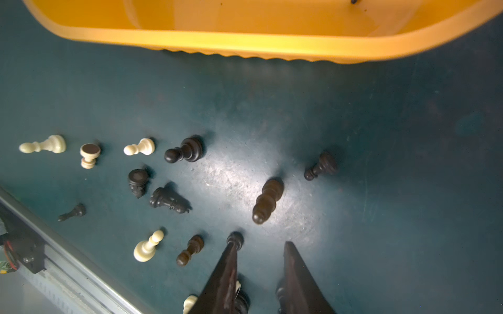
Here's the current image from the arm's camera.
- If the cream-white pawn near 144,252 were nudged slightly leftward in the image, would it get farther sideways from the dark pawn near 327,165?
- Yes
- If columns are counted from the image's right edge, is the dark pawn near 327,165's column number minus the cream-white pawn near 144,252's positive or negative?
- Negative
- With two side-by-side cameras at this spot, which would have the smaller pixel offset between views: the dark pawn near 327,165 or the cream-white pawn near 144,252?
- The cream-white pawn
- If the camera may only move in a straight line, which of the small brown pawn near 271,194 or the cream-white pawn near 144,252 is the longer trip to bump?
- The cream-white pawn
